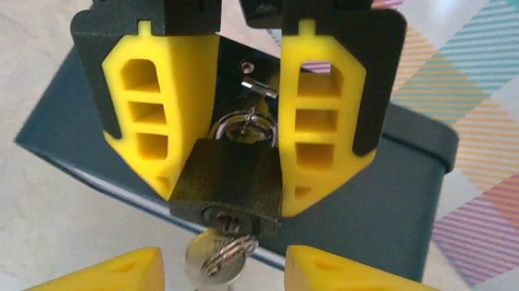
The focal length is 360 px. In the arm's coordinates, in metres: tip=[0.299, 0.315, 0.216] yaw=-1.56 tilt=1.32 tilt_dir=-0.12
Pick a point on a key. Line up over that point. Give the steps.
Key: at (218, 256)
Going straight down, the gripper lands at: (205, 284)
Offset right in the image: about 0.002 m
Offset up in the image: about 0.007 m
Image right, in the arm's axes = (cos(yaw), sin(yaw)) = (cos(-1.56), sin(-1.56)) = (0.011, -1.000)
Image up, in the arm's axes = (-sin(yaw), cos(yaw)) = (1.000, 0.011)
Move = offset right * image right + offset up * image up = 0.002 * (0.011, -1.000) + 0.007 * (1.000, 0.011) = (0.007, -0.002) m
Target = tip + move = (0.299, 0.315) + (0.007, -0.002) = (0.306, 0.313) m
Distance to move = sqrt(0.007^2 + (-0.002)^2) = 0.007 m
Lined up already (within 0.02 m)? 0.007 < 0.02, so yes
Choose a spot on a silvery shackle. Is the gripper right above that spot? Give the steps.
Silvery shackle: at (244, 127)
Going straight down, the gripper lands at: (205, 284)
Offset right in the image: about 0.006 m
Offset up in the image: about 0.051 m
Image right, in the arm's axes = (cos(yaw), sin(yaw)) = (cos(-1.56), sin(-1.56)) = (0.011, -1.000)
Image up, in the arm's axes = (-sin(yaw), cos(yaw)) = (1.000, 0.011)
Move = offset right * image right + offset up * image up = 0.006 * (0.011, -1.000) + 0.051 * (1.000, 0.011) = (0.051, -0.005) m
Target = tip + move = (0.299, 0.315) + (0.051, -0.005) = (0.350, 0.310) m
Distance to move = sqrt(0.051^2 + (-0.005)^2) = 0.051 m
Lined up (within 0.02 m)? 0.051 >= 0.02, so no
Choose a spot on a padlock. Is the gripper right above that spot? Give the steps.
Padlock: at (230, 175)
Going straight down, the gripper lands at: (205, 284)
Offset right in the image: about -0.002 m
Offset up in the image: about 0.024 m
Image right, in the arm's axes = (cos(yaw), sin(yaw)) = (cos(-1.56), sin(-1.56)) = (0.011, -1.000)
Image up, in the arm's axes = (-sin(yaw), cos(yaw)) = (1.000, 0.011)
Move = offset right * image right + offset up * image up = -0.002 * (0.011, -1.000) + 0.024 * (1.000, 0.011) = (0.024, 0.002) m
Target = tip + move = (0.299, 0.315) + (0.024, 0.002) = (0.323, 0.317) m
Distance to move = sqrt(0.024^2 + 0.002^2) = 0.024 m
Lined up (within 0.02 m)? 0.024 >= 0.02, so no
